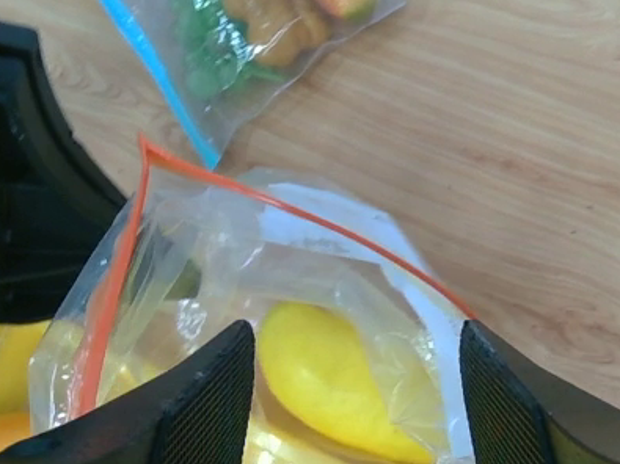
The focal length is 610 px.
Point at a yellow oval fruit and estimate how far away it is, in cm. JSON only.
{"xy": [311, 351], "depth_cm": 29.2}
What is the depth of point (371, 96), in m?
0.40
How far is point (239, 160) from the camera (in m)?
0.41
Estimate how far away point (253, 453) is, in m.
0.33
